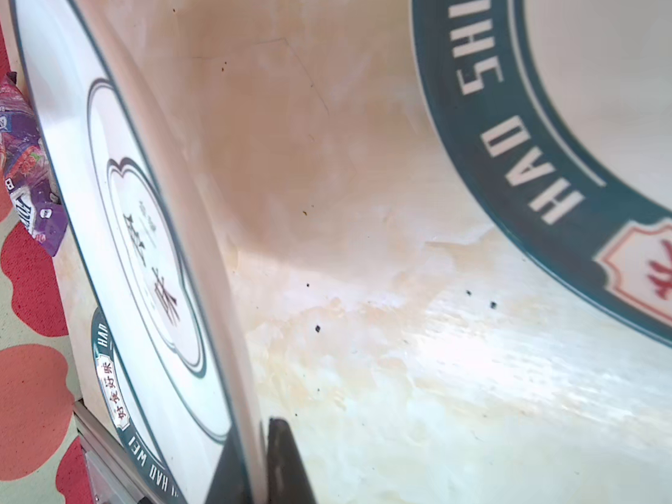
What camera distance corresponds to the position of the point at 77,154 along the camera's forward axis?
137 mm

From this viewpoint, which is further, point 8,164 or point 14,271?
point 14,271

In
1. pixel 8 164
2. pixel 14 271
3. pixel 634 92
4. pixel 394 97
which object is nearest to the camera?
pixel 634 92

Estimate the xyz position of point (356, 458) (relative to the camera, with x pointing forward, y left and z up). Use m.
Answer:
(0.224, -0.007, -0.097)

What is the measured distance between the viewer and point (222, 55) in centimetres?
19.9

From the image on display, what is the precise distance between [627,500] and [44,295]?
24.33 inches

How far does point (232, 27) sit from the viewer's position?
190 mm

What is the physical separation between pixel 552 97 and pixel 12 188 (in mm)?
470

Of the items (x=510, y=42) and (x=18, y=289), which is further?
(x=18, y=289)

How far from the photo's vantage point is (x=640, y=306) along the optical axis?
0.446ft

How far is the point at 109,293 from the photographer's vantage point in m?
0.177

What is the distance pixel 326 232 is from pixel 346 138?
42mm

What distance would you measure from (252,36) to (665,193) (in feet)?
0.524

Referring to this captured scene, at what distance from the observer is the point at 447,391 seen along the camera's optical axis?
0.181 metres

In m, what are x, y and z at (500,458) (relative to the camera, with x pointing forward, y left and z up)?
(0.177, -0.058, -0.071)

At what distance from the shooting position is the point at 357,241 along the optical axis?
18.4 cm

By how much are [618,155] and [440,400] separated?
104 mm

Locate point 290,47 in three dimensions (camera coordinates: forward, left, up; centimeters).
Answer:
(17.4, 2.1, 8.5)

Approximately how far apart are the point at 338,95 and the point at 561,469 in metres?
0.148

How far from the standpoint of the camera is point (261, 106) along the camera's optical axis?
19.2cm

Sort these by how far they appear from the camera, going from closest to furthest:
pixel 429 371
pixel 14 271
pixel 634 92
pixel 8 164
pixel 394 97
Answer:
pixel 634 92 < pixel 394 97 < pixel 429 371 < pixel 8 164 < pixel 14 271

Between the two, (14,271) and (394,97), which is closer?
(394,97)

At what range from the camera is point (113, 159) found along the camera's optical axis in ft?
0.395
